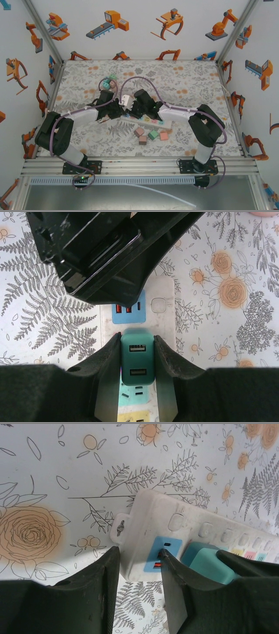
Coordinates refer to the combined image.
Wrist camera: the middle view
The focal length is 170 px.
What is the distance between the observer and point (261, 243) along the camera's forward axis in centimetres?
23.1

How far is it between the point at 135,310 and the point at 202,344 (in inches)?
4.12

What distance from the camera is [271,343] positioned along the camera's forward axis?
0.238m

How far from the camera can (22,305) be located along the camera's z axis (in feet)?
0.602

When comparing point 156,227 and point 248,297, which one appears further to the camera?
point 248,297

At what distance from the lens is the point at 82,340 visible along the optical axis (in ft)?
0.640

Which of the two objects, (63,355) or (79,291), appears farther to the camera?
(63,355)

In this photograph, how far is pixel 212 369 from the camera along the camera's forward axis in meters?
0.034

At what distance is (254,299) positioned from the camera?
231 millimetres

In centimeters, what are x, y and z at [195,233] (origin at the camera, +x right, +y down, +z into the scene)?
(6.9, -10.4, 21.4)

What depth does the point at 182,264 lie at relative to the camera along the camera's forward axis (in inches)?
8.38

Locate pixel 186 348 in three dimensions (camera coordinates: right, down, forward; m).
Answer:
(0.058, 0.040, 0.216)

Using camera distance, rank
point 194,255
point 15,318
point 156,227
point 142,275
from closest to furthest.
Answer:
point 156,227, point 142,275, point 15,318, point 194,255

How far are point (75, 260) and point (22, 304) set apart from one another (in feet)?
0.464

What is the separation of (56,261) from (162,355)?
0.072m

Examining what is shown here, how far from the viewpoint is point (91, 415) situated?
0.060m

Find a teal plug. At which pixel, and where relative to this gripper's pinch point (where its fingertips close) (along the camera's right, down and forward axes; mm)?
(136,360), offset (-1, 14, -21)

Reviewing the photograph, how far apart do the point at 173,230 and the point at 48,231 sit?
0.068 metres
